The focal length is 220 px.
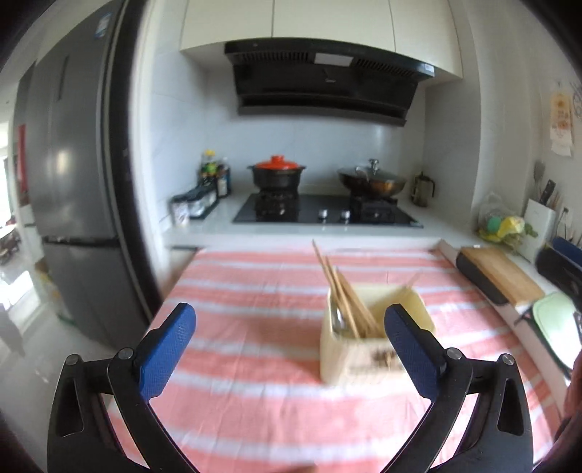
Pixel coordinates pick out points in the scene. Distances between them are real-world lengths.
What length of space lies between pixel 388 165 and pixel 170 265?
1220mm

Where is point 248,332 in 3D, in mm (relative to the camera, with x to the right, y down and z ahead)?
(-81, 180, 414)

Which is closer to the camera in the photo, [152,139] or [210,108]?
[152,139]

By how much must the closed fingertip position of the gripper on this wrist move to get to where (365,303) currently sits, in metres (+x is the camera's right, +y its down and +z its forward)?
(0.132, 0.074, 0.235)

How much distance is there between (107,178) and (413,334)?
0.855 meters

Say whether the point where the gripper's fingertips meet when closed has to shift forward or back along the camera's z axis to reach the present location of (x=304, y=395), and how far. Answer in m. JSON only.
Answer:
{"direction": "forward", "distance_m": 0.162}

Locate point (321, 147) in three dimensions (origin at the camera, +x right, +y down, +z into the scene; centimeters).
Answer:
(17.4, -50.2, 113.4)

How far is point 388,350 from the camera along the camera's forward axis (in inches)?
9.96

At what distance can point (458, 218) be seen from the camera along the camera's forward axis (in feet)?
2.768

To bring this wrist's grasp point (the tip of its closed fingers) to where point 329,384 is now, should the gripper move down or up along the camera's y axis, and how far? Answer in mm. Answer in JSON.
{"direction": "down", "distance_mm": 198}

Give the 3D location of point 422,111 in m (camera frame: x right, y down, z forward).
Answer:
(0.802, -0.779, 1.006)

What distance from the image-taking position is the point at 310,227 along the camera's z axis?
767 mm

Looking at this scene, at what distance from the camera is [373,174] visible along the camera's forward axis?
86.3 cm

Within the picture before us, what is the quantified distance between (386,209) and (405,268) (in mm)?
363

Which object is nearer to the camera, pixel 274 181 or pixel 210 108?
pixel 274 181

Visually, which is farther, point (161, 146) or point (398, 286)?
point (161, 146)

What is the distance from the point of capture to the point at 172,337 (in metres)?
0.084

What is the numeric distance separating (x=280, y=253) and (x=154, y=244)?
43.7cm

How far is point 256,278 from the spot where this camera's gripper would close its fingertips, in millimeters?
466

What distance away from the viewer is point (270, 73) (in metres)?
0.809

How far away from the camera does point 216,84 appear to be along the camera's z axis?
0.973 meters

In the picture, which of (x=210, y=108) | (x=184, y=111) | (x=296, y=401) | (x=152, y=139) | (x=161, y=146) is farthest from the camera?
(x=210, y=108)

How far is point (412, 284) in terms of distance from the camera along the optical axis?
55.0 centimetres

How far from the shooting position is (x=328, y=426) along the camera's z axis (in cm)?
24.1

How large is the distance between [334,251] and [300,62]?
2.740 feet

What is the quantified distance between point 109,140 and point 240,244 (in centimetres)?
58.6

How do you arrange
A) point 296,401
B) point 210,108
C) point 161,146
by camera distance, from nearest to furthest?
point 296,401 → point 161,146 → point 210,108
